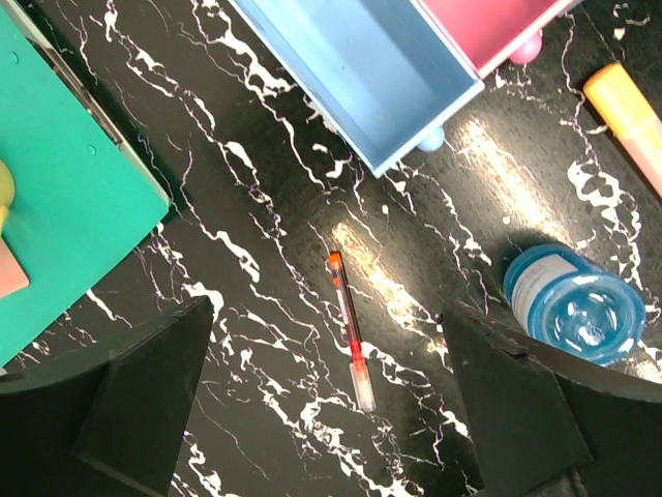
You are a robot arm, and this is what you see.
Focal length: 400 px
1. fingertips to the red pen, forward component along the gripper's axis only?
approx. 85 mm
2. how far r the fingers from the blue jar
approx. 173 mm
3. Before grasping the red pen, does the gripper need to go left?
no
